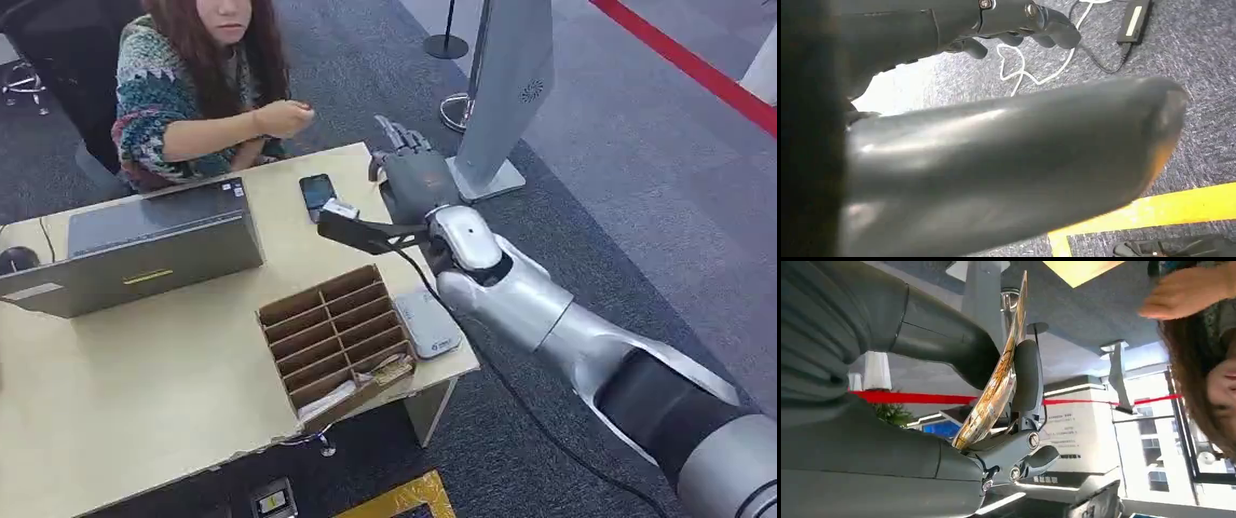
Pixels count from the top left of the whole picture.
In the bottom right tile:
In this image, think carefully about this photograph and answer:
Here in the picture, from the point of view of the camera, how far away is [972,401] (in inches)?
52.30

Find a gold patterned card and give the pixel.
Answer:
(998, 387)
